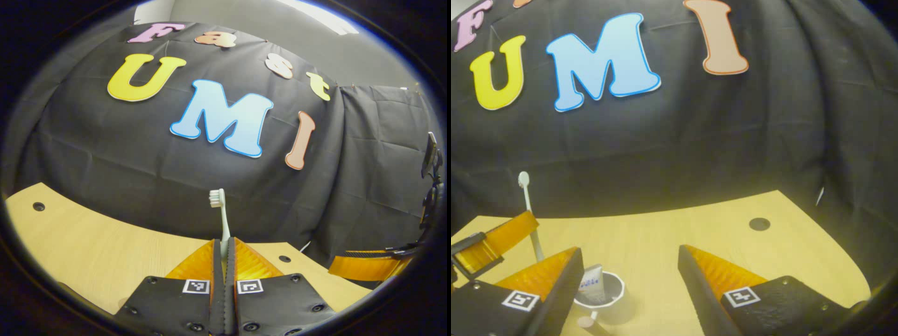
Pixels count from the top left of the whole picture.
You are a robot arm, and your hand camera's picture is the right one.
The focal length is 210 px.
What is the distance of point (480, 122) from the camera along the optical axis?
517 millimetres

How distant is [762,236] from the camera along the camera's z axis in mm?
416

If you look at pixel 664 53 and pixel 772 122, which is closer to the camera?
pixel 664 53

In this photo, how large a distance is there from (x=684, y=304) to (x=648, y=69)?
0.619 m

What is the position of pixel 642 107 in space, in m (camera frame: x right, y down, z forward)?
(-0.083, -0.193, 0.562)

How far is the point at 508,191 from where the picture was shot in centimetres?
61.6

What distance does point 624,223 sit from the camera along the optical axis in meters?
0.518

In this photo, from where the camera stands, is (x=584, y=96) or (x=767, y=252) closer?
(x=767, y=252)

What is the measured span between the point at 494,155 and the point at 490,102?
0.239 m

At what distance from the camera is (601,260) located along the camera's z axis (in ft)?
1.230

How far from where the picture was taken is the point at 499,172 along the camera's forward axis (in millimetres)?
589

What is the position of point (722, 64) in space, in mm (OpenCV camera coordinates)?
(158, -339, 533)

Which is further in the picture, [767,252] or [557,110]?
[557,110]

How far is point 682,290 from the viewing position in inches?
11.54

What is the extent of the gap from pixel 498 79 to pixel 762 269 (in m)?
0.986

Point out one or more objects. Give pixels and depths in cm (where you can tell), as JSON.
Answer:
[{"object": "toothpaste", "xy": [592, 279]}, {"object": "desktop", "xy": [668, 244], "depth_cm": 42.5}]

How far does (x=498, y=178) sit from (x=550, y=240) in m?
0.436

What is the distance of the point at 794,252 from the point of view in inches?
13.56
